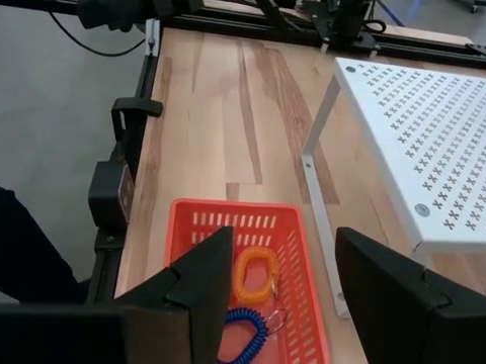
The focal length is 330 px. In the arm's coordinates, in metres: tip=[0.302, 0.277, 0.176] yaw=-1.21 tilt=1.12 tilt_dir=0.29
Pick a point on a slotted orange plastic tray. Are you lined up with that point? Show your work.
Slotted orange plastic tray: at (266, 222)
Where the gripper would land if it went straight down: below the image
Error right in the image ≈ 0.023 m
Error up in the image ≈ 0.117 m
Image right, in the arm's axes = (cos(yaw), sin(yaw)) = (cos(-1.21), sin(-1.21)) = (0.353, -0.936)
Image up, in the arm's axes = (-sin(yaw), cos(yaw)) = (0.936, 0.353)
Move = error right × image right + error up × image up = 0.023 × (0.353, -0.936) + 0.117 × (0.936, 0.353) = (0.118, 0.020) m
Target = tip + move = (0.302, 0.277) + (0.118, 0.020) = (0.420, 0.297) m
Distance to move = √(0.118² + 0.020²) = 0.120 m
Lined up (within 0.02 m)? 0.120 ≥ 0.02, so no
